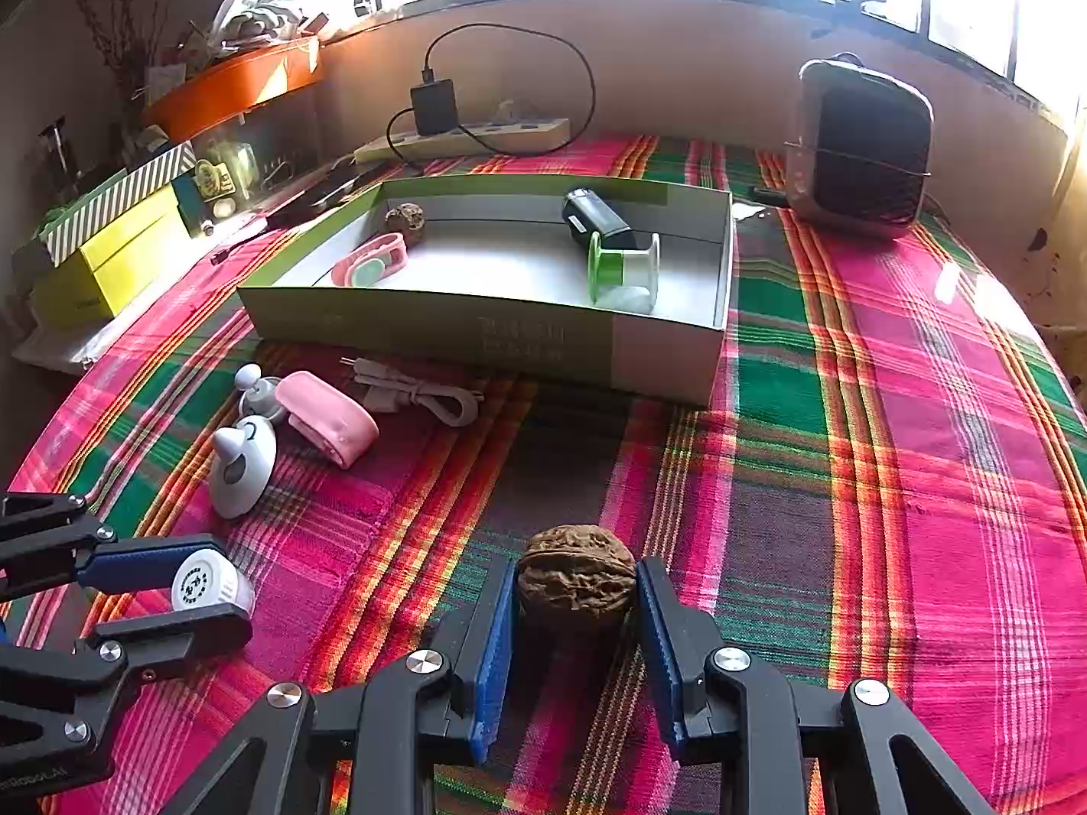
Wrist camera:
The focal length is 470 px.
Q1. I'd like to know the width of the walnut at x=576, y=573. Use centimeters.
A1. About 2.9 centimeters

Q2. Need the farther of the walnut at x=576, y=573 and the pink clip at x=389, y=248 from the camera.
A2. The pink clip

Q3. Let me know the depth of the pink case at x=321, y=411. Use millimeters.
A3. About 149 millimeters

